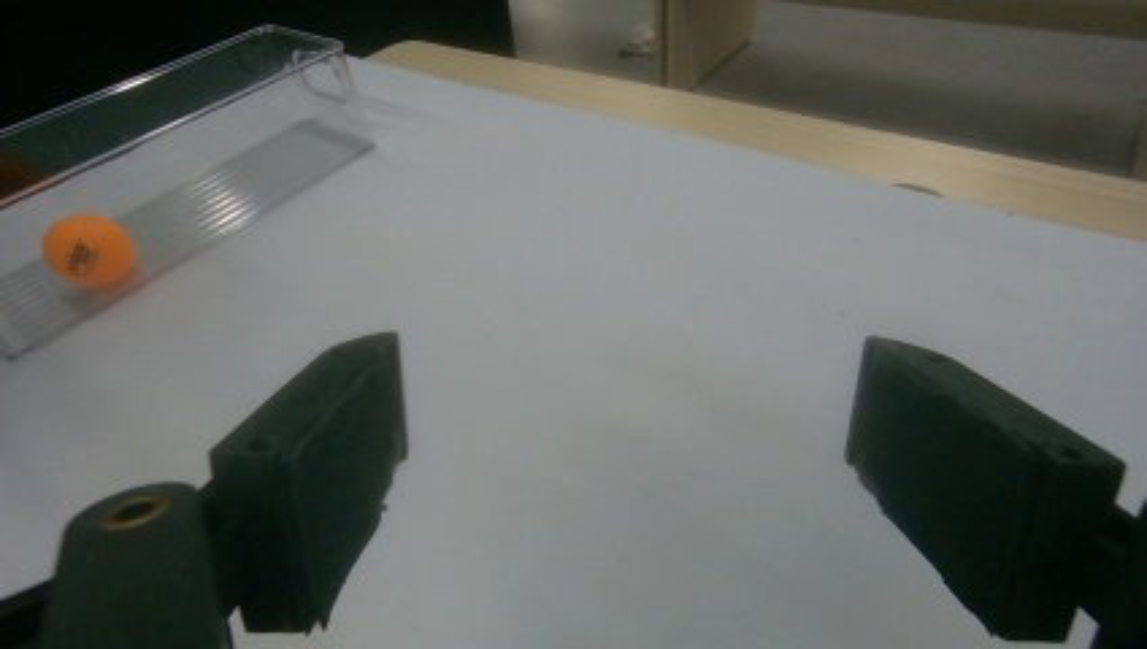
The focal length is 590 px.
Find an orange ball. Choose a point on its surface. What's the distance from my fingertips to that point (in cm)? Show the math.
Where the fingertips would meet: at (619, 358), depth ≈ 11.2 cm
Orange ball: at (90, 250), depth ≈ 31.6 cm
Forward = object depth − fingertip depth = 31.6 − 11.2 = 20.4 cm
Right of the fingertips ≈ -27.0 cm
Down from the fingertips ≈ -4.7 cm
Straight-line distance = √(forward² + right² + down²) = √(20.4² + (-27.0)² + (-4.7)²) = 34.2 cm
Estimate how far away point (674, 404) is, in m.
0.248
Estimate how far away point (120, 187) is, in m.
0.316
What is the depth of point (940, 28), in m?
2.055
